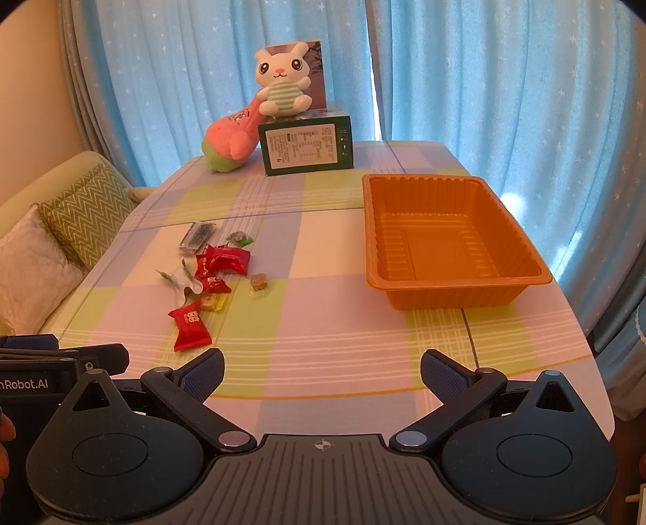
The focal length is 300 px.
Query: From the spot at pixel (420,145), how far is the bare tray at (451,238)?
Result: 46 centimetres
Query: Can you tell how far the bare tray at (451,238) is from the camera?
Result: 44 centimetres
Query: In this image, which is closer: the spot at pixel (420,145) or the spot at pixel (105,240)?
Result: The spot at pixel (420,145)
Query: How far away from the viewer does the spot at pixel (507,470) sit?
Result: 4 centimetres
